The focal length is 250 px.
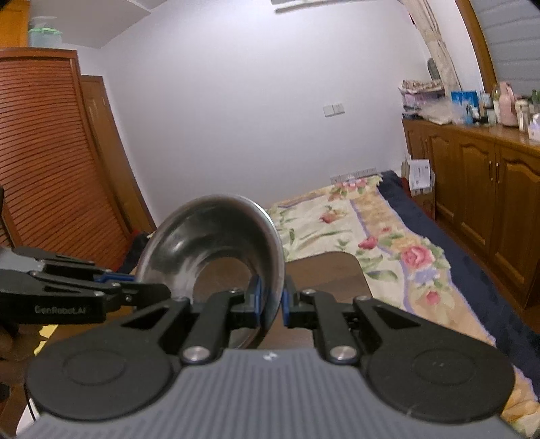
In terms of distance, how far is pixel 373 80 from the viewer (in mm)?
1670

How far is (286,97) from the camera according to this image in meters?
1.808

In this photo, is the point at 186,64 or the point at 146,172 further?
the point at 146,172

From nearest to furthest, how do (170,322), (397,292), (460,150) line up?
1. (170,322)
2. (397,292)
3. (460,150)

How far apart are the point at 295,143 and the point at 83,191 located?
1567 millimetres

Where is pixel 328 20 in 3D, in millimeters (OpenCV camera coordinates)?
(464, -1628, 1496)

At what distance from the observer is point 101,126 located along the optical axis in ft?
5.545

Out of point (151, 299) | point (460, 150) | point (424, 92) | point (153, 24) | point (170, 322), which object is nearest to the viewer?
point (170, 322)

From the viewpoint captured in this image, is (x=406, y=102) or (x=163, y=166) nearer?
(x=406, y=102)

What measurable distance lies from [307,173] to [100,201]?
5.122 ft

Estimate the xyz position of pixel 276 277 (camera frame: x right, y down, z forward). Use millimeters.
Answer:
(3, 27, 117)

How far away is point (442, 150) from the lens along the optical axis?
4.230ft

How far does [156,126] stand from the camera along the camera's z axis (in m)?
1.955

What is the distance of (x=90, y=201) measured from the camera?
41.28 inches

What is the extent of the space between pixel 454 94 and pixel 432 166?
0.571m

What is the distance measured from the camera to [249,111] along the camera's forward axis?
1.872 meters

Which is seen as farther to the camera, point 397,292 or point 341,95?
point 341,95

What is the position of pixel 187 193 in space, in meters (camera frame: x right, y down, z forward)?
(-0.770, -0.252, 2.195)

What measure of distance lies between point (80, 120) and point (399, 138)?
2312 mm

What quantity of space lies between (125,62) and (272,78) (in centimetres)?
144.3

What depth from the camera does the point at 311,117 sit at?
1.855m

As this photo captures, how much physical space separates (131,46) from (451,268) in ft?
9.115

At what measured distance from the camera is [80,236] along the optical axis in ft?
3.087
